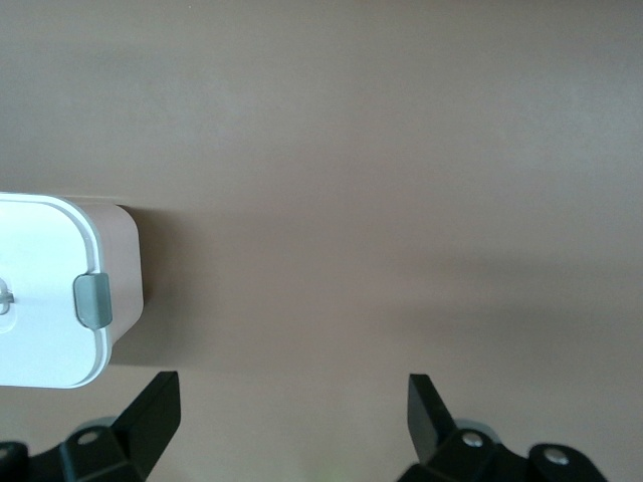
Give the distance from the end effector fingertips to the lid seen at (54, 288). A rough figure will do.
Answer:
41 cm
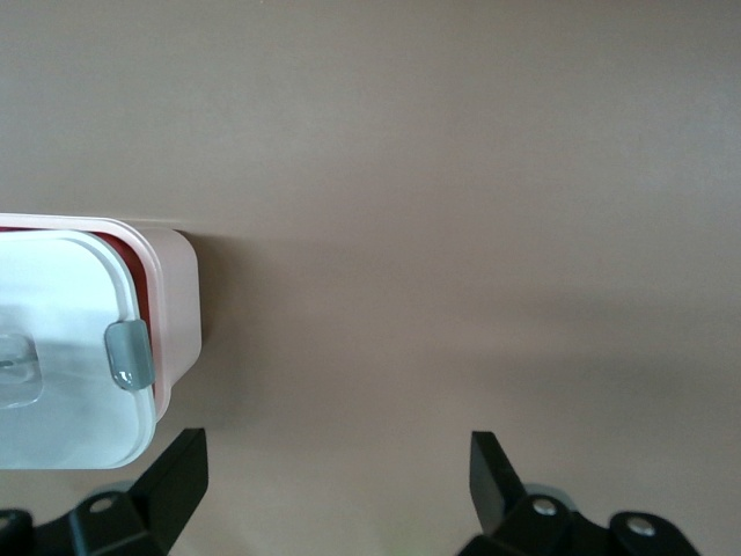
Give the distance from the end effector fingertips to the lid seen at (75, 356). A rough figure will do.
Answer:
36 cm
